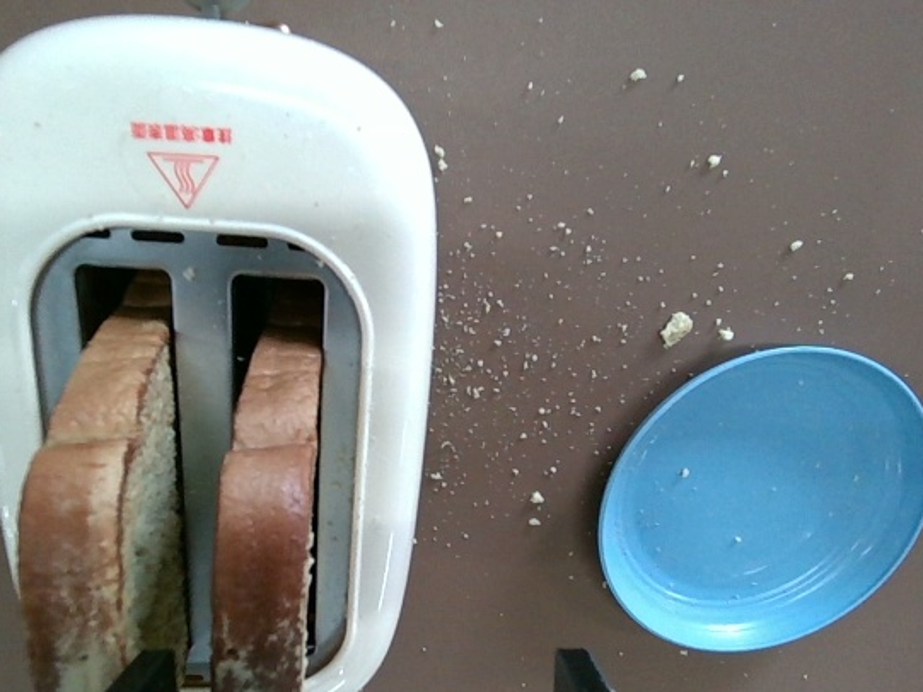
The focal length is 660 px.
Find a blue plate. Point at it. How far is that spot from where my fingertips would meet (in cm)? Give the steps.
Where the fingertips would meet: pixel (367, 666), depth ~ 16.4 cm
Blue plate: pixel (768, 498), depth ~ 39.5 cm
Ahead = object depth - fingertip depth = 39.5 - 16.4 = 23.1 cm
Right of the fingertips ~ 22.7 cm
Down from the fingertips ~ -1.3 cm
Straight-line distance = sqrt(ahead**2 + right**2 + down**2) = sqrt(23.1**2 + 22.7**2 + (-1.3)**2) = 32.4 cm
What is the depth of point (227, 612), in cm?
12.8
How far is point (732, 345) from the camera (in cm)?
36.4
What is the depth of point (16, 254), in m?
0.168
